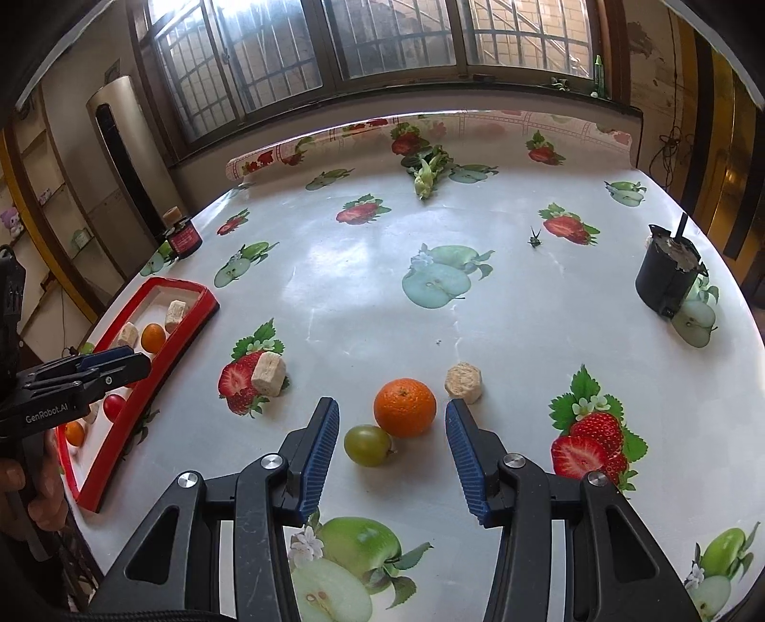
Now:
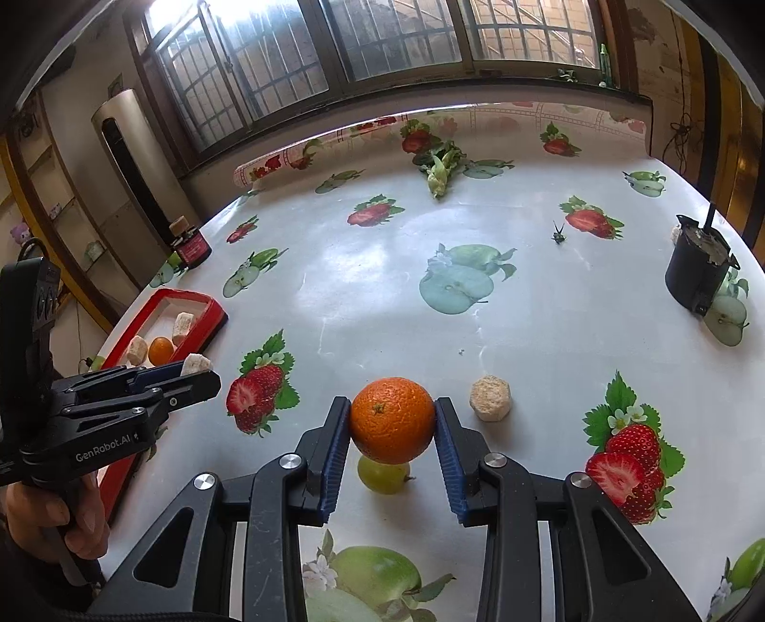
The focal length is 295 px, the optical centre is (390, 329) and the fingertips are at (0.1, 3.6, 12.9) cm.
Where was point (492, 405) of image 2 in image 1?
[465, 388]
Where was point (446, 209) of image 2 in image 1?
[430, 211]
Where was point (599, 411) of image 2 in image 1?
[564, 398]
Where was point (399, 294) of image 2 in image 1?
[383, 289]
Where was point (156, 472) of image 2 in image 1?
[147, 455]
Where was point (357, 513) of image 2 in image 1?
[342, 486]
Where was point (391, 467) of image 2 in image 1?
[375, 441]
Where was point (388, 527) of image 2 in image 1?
[371, 497]
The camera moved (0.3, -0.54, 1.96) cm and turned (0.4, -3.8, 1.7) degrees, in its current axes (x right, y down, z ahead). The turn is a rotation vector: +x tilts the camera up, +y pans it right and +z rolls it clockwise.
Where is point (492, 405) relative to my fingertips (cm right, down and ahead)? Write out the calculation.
In image 1: (465, 388)
Lens distortion: too large to triangulate
Depth by eye: about 14.5 cm
Right of the camera: about 5.4 cm
Down from the camera: about 4.0 cm
From the fingertips = (right, down, depth) - fingertips = (5.4, 4.0, 14.5) - (0.1, 3.6, 12.9) = (5.3, 0.4, 1.6) cm
If I closed now, would that point be between the fingertips? no
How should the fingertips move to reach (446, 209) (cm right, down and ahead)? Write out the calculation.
In image 1: (430, 211)
Lens distortion: small
With the camera's turn undone = (430, 211) rotated by (-0.4, 3.8, -1.7) degrees = (446, 211)
Shift in y = 211 - 209 = 2 px, too small to triangulate
Depth by eye: about 31.8 cm
Right of the camera: about 6.5 cm
Down from the camera: about -13.9 cm
From the fingertips = (right, down, depth) - fingertips = (6.5, -13.9, 31.8) - (0.1, 3.6, 12.9) = (6.4, -17.5, 18.9) cm
If I closed now, would that point be between the fingertips? no
